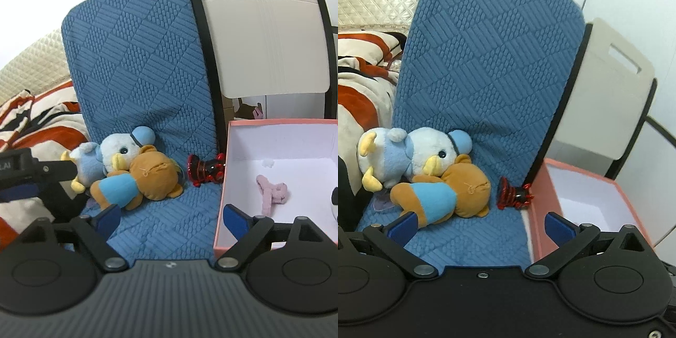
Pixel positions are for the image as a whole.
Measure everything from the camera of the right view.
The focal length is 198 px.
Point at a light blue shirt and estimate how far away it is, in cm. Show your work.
Location: (444, 197)
Endpoints: (429, 182), (445, 215)
Apparent size = √((445 - 429)² + (215 - 182)²) = 37 px
Physical size ≈ 6.9 cm
Distance = focal length × physical size / apparent size = 198 × 6.9 / 37 = 36.9 cm
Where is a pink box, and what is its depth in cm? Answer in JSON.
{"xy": [544, 205], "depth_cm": 43.5}
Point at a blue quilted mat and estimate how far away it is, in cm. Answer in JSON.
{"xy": [483, 92], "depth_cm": 40.1}
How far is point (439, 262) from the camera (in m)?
0.336
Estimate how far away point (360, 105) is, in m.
0.385
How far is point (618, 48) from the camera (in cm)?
35.1
